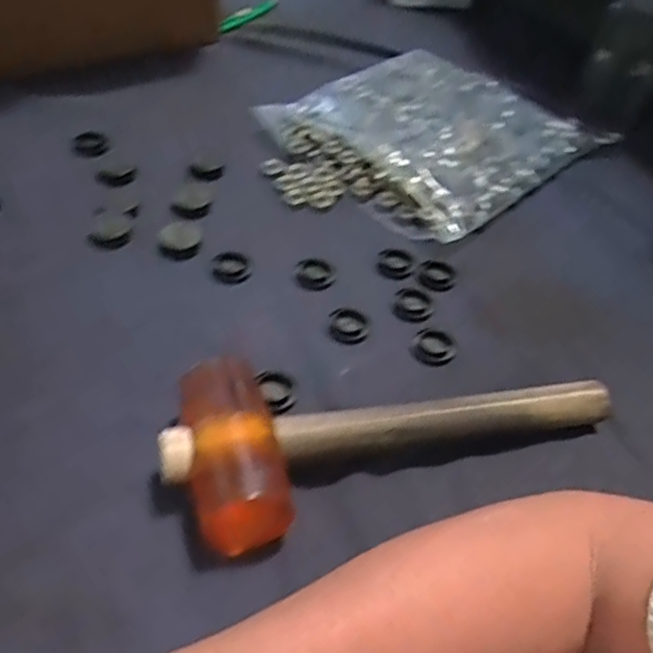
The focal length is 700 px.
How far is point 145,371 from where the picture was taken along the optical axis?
0.494m

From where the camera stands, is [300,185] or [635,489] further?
[300,185]

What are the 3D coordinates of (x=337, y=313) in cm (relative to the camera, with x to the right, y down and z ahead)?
(0.8, -1.0, 53.7)

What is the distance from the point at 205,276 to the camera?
1.838 ft

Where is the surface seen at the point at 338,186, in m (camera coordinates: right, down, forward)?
(0.011, -0.132, 0.659)

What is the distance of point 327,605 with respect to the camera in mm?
255

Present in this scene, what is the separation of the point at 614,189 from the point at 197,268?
427 millimetres

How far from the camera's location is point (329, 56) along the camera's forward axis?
2.727 feet

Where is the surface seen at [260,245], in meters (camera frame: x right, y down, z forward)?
(-0.055, -0.068, 0.589)

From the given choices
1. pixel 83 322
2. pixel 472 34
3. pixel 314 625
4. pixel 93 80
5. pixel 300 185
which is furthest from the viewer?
pixel 472 34

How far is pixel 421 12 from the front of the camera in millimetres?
1020

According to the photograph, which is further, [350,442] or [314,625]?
[350,442]

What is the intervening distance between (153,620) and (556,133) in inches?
24.48

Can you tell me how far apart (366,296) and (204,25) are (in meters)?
0.451

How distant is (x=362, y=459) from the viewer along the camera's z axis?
432mm

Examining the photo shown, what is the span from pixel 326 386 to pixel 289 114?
1.099 ft

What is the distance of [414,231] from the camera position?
624 millimetres

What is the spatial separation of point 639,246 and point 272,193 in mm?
353

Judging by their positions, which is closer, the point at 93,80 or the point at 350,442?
the point at 350,442

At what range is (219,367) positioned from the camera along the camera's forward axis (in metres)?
0.441

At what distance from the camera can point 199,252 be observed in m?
0.574

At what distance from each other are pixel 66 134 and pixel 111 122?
0.046 metres

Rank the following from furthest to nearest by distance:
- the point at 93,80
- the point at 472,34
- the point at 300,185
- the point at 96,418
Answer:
the point at 472,34 > the point at 93,80 > the point at 300,185 > the point at 96,418
